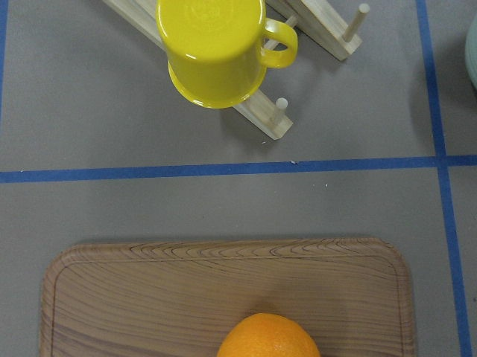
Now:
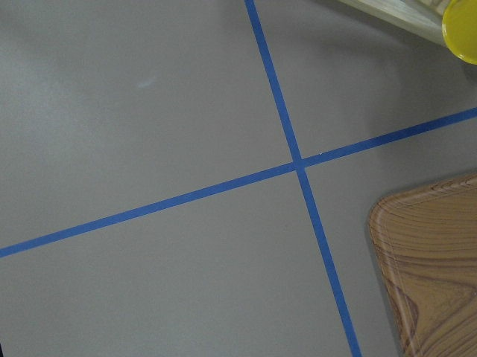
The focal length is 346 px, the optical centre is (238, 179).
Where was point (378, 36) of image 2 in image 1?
[137, 54]
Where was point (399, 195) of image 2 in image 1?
[89, 247]
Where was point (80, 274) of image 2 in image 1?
out of view
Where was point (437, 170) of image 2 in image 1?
[154, 228]
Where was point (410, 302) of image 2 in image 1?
out of view
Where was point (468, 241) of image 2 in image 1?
[150, 328]
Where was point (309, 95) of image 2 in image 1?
[34, 98]
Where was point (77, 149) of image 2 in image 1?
out of view
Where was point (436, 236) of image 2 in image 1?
[113, 311]
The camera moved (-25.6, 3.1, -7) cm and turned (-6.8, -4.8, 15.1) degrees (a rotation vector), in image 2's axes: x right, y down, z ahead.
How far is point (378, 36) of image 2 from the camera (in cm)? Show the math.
In image 1: (137, 54)
Lens distortion: small
Corrected for the turn = (137, 54) rotated by (6.8, 4.8, -15.1) degrees = (129, 38)
Disparity in x = 129 - 378 = -249 px
Pixels from centre = 129 - 238 = -109 px
Depth = (focal length * move right - pixels from centre * move ahead) / disparity = (346 * (-25.6) - (-109) * (-7)) / (-249) = (-8857.6 - 763) / (-249) = -9620.6 / (-249) = 38.6 cm
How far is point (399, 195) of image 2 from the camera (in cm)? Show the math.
In image 1: (89, 247)
Lens distortion: small
Corrected for the turn = (89, 247) rotated by (6.8, 4.8, -15.1) degrees = (141, 235)
Disparity in x = 141 - 399 = -258 px
Pixels from centre = 141 - 238 = -97 px
Depth = (focal length * move right - pixels from centre * move ahead) / disparity = (346 * (-25.6) - (-97) * (-7)) / (-258) = (-8857.6 - 679) / (-258) = -9536.6 / (-258) = 37.0 cm
